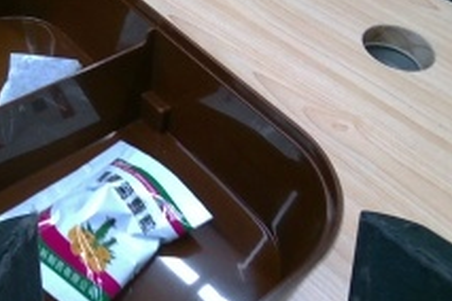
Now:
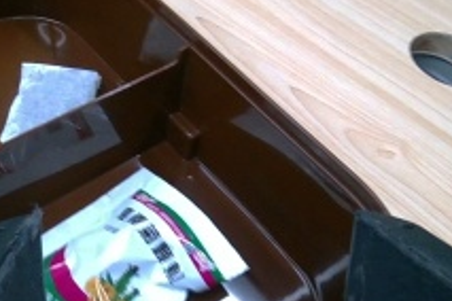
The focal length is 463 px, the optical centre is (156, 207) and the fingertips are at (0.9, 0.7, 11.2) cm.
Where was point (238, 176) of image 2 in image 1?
[205, 144]
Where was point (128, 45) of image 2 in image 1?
[106, 37]
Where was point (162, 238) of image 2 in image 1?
[136, 194]
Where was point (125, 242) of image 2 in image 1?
[103, 197]
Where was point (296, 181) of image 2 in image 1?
[259, 149]
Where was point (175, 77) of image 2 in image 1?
[145, 58]
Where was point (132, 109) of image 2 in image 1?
[108, 90]
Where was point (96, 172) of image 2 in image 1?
[78, 146]
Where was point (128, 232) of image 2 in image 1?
[105, 189]
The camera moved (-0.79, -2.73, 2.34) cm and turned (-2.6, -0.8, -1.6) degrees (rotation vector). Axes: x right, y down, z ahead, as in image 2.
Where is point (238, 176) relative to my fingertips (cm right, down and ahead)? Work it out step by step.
Match in image 1: (205, 144)
Lens distortion: small
Corrected for the turn = (205, 144) rotated by (2.6, 0.8, 1.6) degrees = (214, 124)
Shift in y = 124 - 176 = -52 px
Pixels from centre = 124 - 207 = -83 px
Depth = (focal length * move down - pixels from centre * move ahead) / shift = (463 * (-2.73) - (-83) * 2.34) / (-52) = (-1263.99 - (-194.22)) / (-52) = -1069.77 / (-52) = 20.6 cm
Right of the camera = (x - centre x) * depth / focal length = (238 - 156) * 20.6 / 463 = 3.6 cm
Down from the camera = (y - centre y) * depth / focal length = (176 - 207) * 20.6 / 463 = -1.4 cm
Offset = (right, down, depth) - fingertips = (3.6, -1.4, 20.6) - (0.9, 0.7, 11.2) = (2.7, -2.1, 9.4) cm
Between the fingers? no
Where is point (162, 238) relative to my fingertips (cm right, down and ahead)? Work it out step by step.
Match in image 1: (136, 194)
Lens distortion: small
Corrected for the turn = (136, 194) rotated by (2.6, 0.8, 1.6) degrees = (143, 172)
Shift in y = 172 - 238 = -66 px
Pixels from centre = 172 - 207 = -35 px
Depth = (focal length * move down - pixels from centre * move ahead) / shift = (463 * (-2.73) - (-35) * 2.34) / (-66) = (-1263.99 - (-81.9)) / (-66) = -1182.09 / (-66) = 17.9 cm
Right of the camera = (x - centre x) * depth / focal length = (162 - 156) * 17.9 / 463 = 0.2 cm
Down from the camera = (y - centre y) * depth / focal length = (238 - 207) * 17.9 / 463 = 1.2 cm
Offset = (right, down, depth) - fingertips = (0.2, 1.2, 17.9) - (0.9, 0.7, 11.2) = (-0.7, 0.5, 6.7) cm
Between the fingers? no
